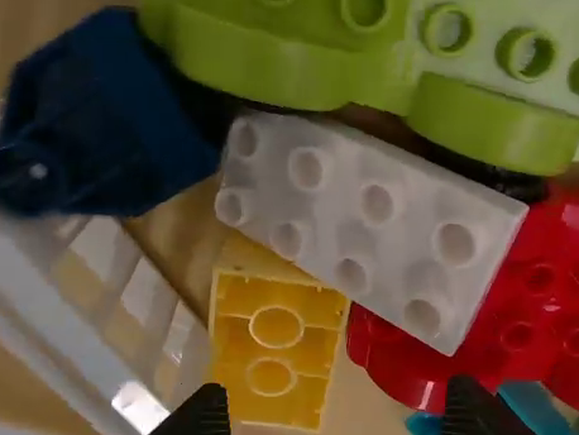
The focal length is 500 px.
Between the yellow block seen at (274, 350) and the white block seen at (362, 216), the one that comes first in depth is the white block.
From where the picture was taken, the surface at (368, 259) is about 10 centimetres away.
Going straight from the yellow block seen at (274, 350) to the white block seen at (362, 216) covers 5 centimetres.
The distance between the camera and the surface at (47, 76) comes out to 10 centimetres.
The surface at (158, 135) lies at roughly 9 centimetres from the camera.
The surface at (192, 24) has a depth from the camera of 9 centimetres.
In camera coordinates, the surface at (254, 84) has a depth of 9 centimetres.
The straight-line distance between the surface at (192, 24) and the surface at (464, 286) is 7 centimetres.
